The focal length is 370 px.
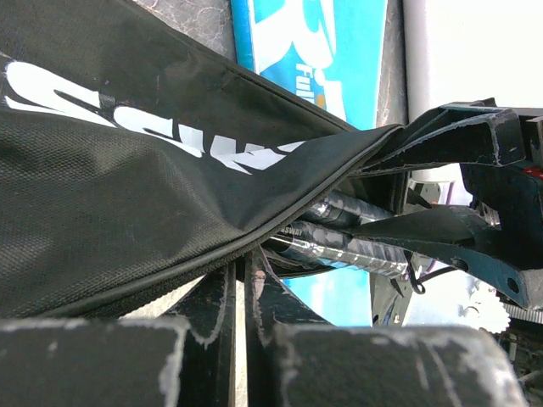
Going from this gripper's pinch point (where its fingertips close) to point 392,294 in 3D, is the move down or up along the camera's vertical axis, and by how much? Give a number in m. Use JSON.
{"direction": "down", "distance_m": 0.097}

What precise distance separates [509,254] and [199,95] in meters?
0.179

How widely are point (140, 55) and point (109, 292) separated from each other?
5.07 inches

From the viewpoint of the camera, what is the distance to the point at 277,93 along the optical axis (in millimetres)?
235

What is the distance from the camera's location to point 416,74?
46.5cm

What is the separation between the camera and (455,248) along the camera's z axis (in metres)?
0.201

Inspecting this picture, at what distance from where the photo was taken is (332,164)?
173mm

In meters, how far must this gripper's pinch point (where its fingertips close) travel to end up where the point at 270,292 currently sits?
0.058

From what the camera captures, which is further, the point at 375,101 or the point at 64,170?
the point at 375,101

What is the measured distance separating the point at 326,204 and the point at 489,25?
371 millimetres

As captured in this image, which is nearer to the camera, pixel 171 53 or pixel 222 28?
pixel 171 53

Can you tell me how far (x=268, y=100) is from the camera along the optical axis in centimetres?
23.3

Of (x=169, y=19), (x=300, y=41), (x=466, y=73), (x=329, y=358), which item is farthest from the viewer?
(x=466, y=73)

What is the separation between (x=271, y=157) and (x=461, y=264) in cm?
12.0

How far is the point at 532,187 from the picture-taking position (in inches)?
6.50

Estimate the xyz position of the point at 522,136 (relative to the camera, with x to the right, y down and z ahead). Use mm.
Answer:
(109, -30, 167)

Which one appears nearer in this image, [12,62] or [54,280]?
[54,280]

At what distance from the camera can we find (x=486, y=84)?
0.452 m

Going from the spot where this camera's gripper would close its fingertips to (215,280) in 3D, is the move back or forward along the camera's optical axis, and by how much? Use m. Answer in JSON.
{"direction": "back", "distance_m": 0.048}

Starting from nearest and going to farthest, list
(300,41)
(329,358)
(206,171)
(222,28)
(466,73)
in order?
(329,358), (206,171), (222,28), (300,41), (466,73)

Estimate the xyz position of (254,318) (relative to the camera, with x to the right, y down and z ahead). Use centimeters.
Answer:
(-0.4, 2.4, 7.6)

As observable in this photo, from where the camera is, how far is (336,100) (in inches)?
12.30

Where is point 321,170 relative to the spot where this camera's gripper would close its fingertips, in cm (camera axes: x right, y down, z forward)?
(3.4, -3.4, 2.0)

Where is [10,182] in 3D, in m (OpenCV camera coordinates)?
(-0.095, -0.008, 0.127)

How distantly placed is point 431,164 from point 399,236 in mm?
47

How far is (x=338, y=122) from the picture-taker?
0.856 feet

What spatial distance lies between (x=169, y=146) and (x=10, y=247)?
8.5 cm
